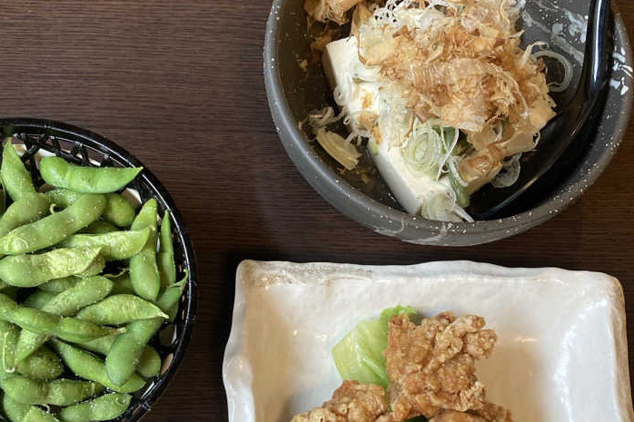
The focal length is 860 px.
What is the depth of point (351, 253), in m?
0.401
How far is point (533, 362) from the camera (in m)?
0.401
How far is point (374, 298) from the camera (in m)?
0.387
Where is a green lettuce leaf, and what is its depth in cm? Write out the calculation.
Position in the image: (367, 348)
Endpoints: (344, 380), (399, 305)
Span in the image = √((399 − 344)² + (380 − 305)²) = 93 px
True span ≈ 4.1 cm
Distance from the camera = focal length × true span / span in the image = 860 × 4.1 / 93 = 37.9 cm
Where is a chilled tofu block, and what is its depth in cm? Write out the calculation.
Position in the image: (366, 102)
Endpoints: (331, 44), (420, 208)
Span in the image = √((420 − 331)² + (208 − 44)²) = 187 px
True span ≈ 8.2 cm
Distance from the camera = focal length × true span / span in the image = 860 × 8.2 / 187 = 37.7 cm
